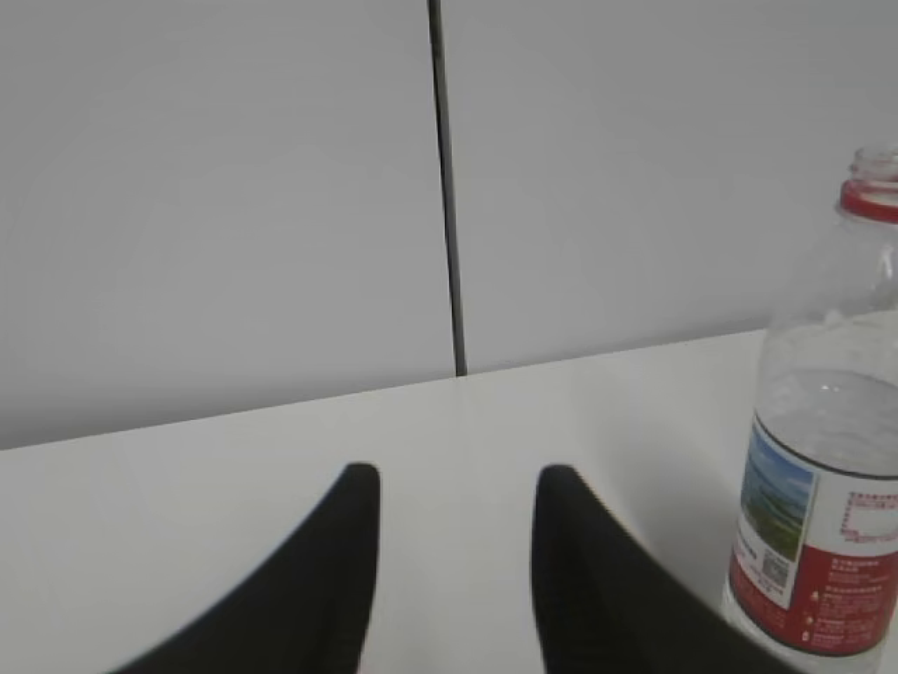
<question>How far do you have to raise or lower the gripper, in its own frame, to point straight at the bottle, in mm? Number only. Positive means down.</question>
<answer>102</answer>
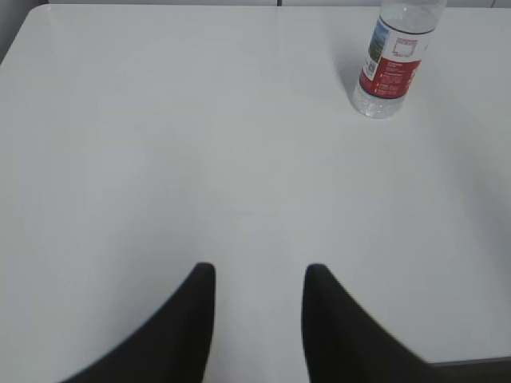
<question>How far do you have to raise or lower the gripper, in its own frame, to point straight at the bottle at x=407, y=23, in mm? Number only. Count down as positive.</question>
<answer>-78</answer>
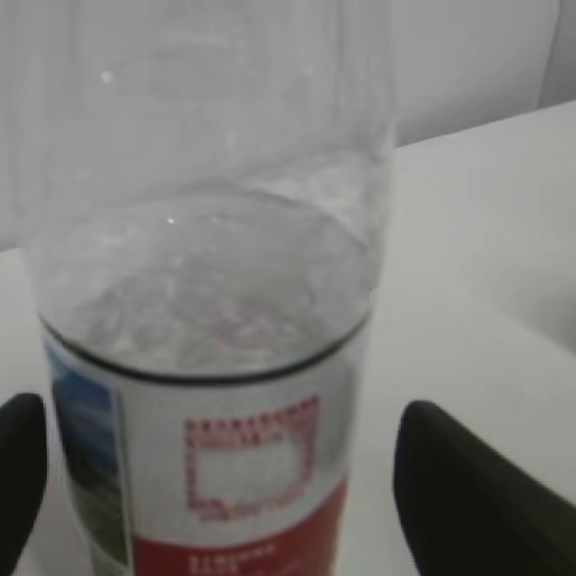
<question>How far do you have to raise or lower the gripper, in its own frame, to point straight at the bottle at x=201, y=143, in mm? Number only. Use signs: + is down.</question>
<answer>-5</answer>
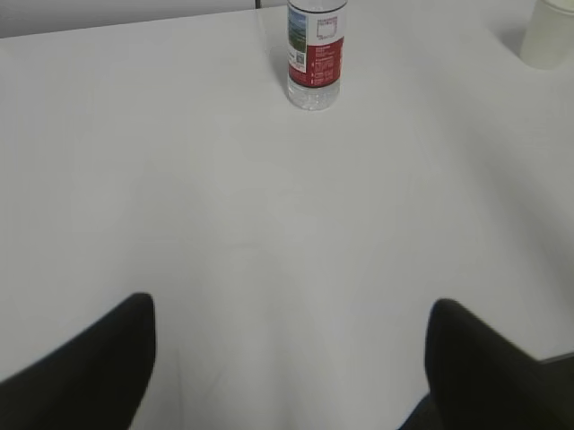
<question>How far do you have to raise or lower the gripper, in its own frame, to point straight at the bottle at x=317, y=21, in mm? Number only. Positive means down.</question>
<answer>-83</answer>
